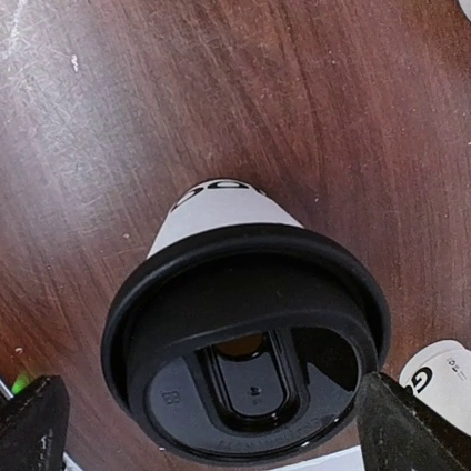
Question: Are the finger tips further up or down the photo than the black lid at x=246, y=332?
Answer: down

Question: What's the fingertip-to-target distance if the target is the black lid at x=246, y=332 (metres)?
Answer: 0.028 m

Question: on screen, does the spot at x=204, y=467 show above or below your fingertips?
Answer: below

